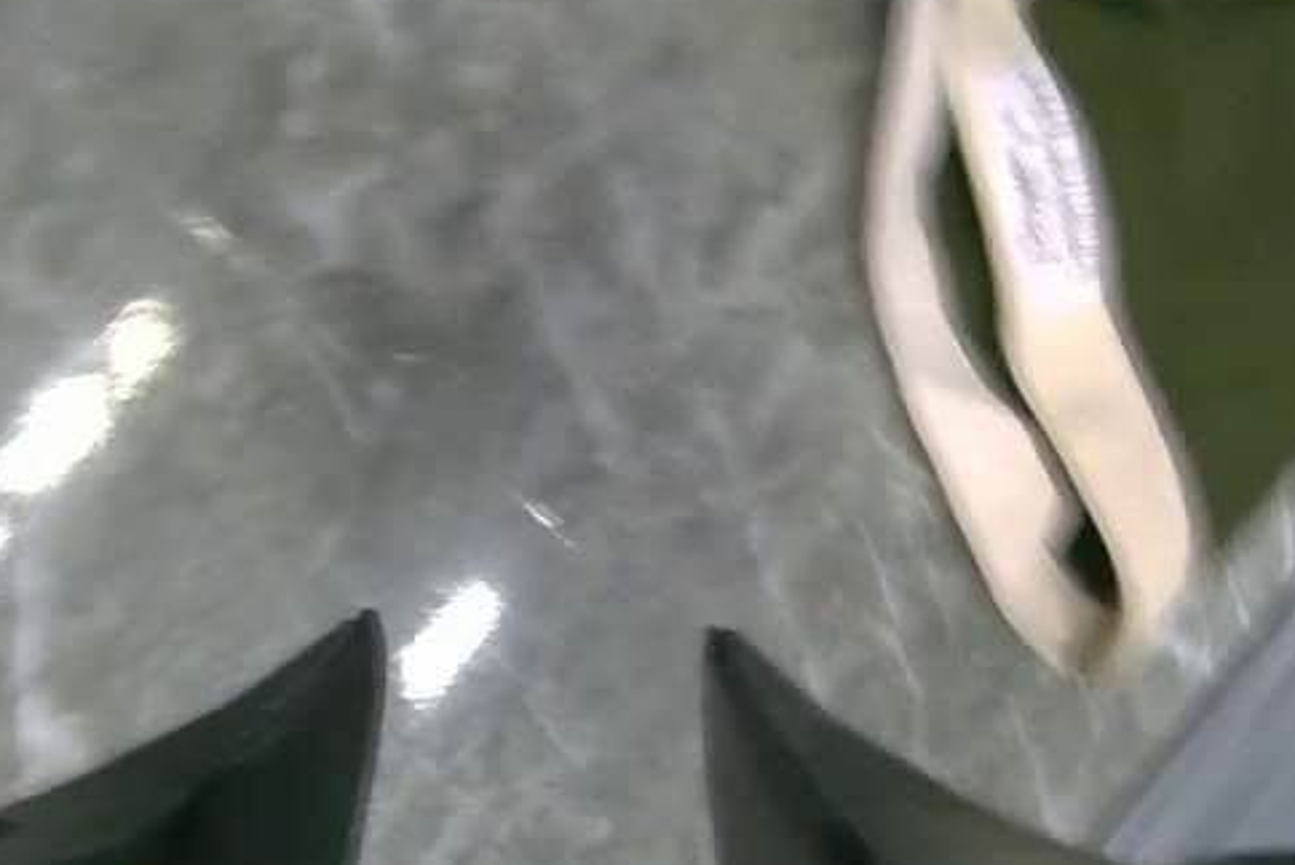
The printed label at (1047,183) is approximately 2.2 cm in width.
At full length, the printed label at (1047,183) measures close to 5.3 cm.
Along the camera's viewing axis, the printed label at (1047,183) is 25.4 cm out.
